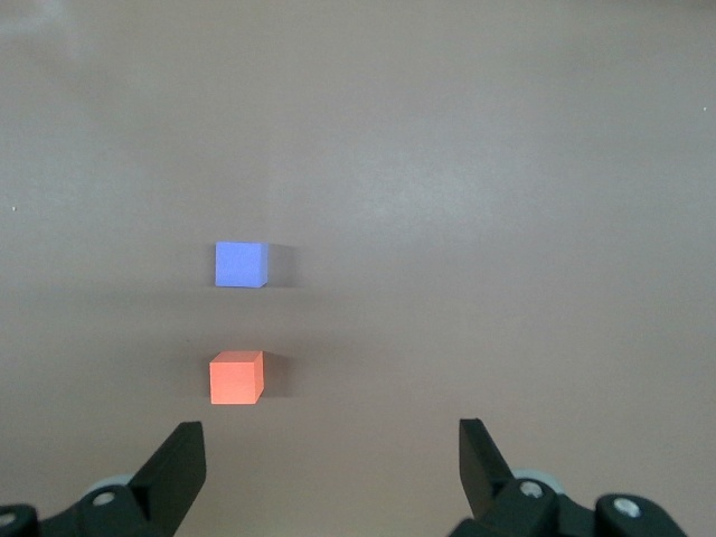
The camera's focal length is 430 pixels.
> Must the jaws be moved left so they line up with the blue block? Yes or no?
Yes
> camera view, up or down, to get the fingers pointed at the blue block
Up
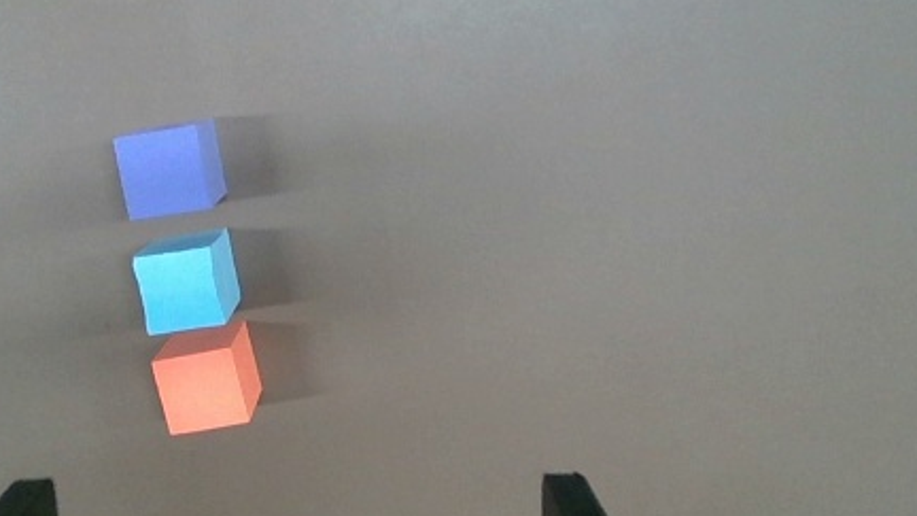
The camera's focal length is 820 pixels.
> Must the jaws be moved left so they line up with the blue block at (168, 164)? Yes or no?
Yes
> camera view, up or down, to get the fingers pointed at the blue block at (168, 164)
Up
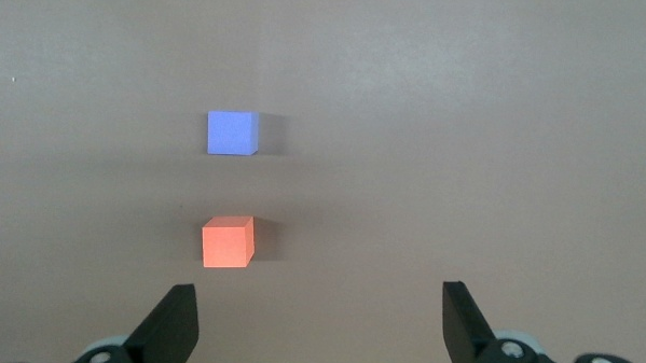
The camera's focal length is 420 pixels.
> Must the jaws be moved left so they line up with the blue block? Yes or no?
Yes
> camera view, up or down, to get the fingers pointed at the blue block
Up
